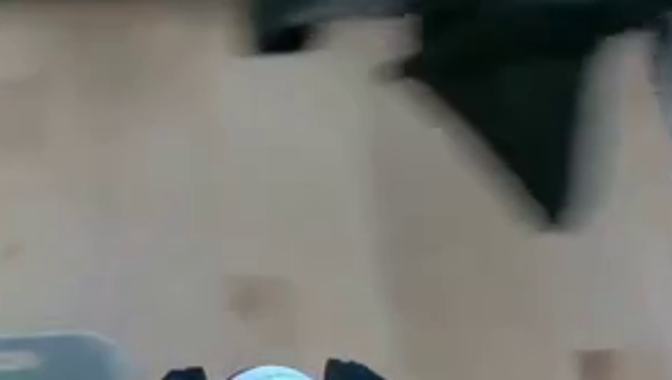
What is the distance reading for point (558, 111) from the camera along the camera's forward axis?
0.835 ft

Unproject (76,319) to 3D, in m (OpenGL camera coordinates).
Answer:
(-0.132, -0.066, -0.358)

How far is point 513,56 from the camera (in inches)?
10.02

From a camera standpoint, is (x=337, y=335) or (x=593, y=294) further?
(x=593, y=294)

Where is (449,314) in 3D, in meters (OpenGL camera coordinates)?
(0.055, -0.064, -0.390)

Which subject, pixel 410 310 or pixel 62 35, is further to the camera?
pixel 62 35

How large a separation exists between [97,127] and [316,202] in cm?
13.5

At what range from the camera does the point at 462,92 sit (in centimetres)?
27.0

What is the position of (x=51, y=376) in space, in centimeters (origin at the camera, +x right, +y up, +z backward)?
(-12.8, -8.4, -31.2)

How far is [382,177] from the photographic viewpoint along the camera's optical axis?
429mm

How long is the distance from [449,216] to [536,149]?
0.540ft

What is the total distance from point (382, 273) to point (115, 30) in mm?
227

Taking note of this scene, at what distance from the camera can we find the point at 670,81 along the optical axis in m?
0.495

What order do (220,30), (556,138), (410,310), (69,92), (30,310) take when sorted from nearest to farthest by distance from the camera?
(556,138) → (30,310) → (410,310) → (69,92) → (220,30)

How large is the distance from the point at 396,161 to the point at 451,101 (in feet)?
0.536

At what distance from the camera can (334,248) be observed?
40.1cm

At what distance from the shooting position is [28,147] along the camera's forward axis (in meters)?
0.407

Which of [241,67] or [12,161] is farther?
[241,67]

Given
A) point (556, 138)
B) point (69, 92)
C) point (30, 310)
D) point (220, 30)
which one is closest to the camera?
point (556, 138)

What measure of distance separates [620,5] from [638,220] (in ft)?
0.672

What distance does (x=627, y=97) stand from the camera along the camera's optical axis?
483mm

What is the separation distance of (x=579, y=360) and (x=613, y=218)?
0.088 m

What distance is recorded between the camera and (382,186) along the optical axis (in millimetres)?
426
